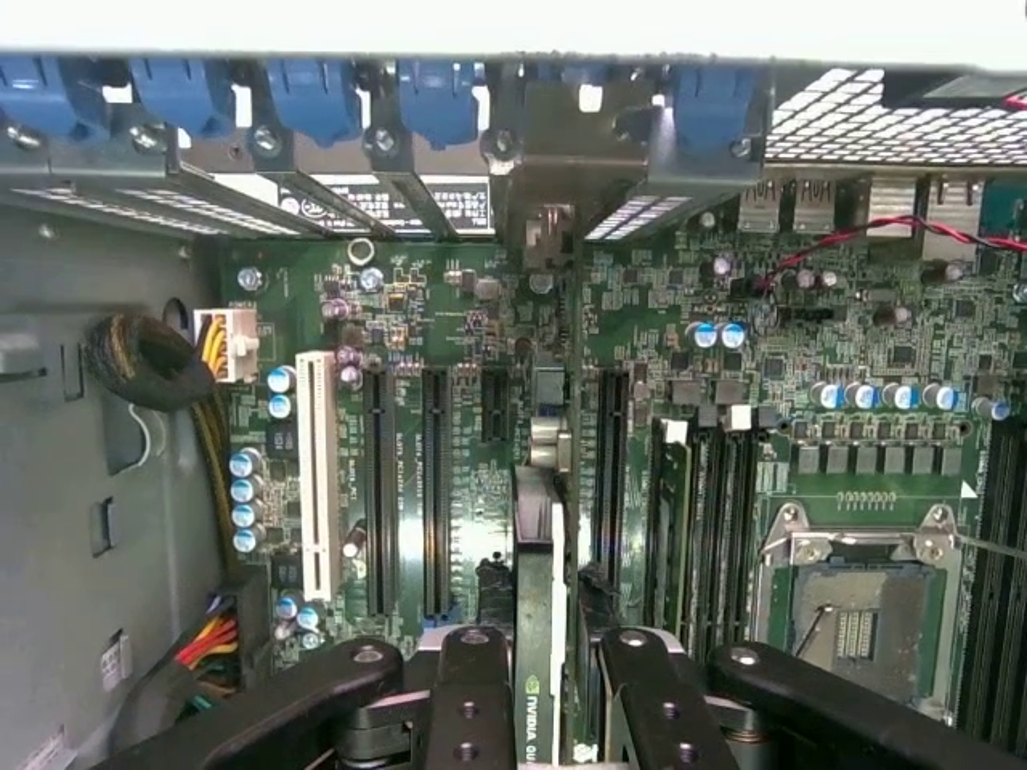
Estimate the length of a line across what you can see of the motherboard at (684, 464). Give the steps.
Actual span ~ 27.1 cm
Opposite edges: (233, 457), (987, 470)
Span in pixels = sqrt((987 - 233)**2 + (470 - 457)**2) = 754 px
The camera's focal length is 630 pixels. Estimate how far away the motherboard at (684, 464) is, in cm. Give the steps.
Distance = focal length * actual span / span in pixels = 630 * 27.1 / 754 = 22.6 cm
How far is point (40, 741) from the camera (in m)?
0.145
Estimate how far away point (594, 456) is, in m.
0.223
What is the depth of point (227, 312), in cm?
19.7
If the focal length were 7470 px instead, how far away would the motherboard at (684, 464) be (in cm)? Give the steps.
Distance = focal length * actual span / span in pixels = 7470 * 27.1 / 754 = 268.5 cm
